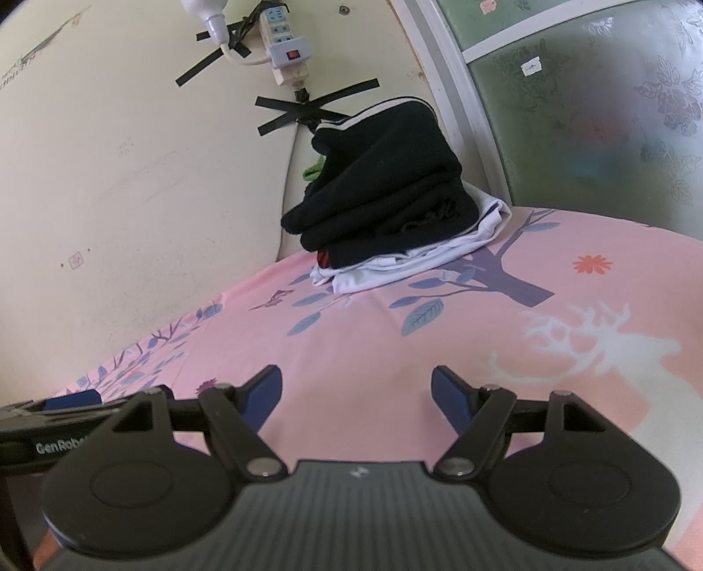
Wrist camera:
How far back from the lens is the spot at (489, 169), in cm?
Looks like 51.5 cm.
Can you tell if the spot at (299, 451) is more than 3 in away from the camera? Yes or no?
Yes
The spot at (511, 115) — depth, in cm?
I'd estimate 41.4 cm.
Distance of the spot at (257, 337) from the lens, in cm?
32.9 cm, roughly.
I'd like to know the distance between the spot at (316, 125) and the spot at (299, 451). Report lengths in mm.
Approximately 494 mm.
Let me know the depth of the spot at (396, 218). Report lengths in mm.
Maybe 308 mm.
